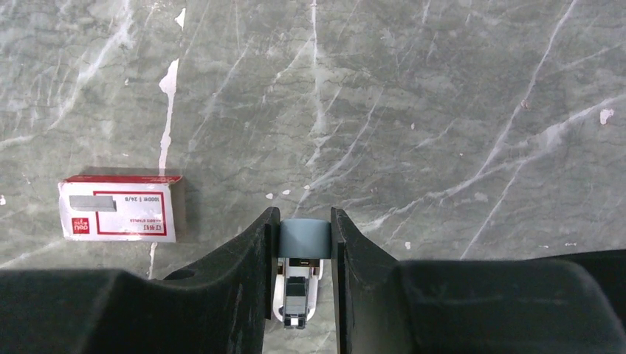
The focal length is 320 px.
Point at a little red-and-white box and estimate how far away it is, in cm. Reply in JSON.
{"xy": [118, 208], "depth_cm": 18.8}
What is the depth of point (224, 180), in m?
0.201
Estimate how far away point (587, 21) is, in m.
0.183
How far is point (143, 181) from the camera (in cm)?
19.1
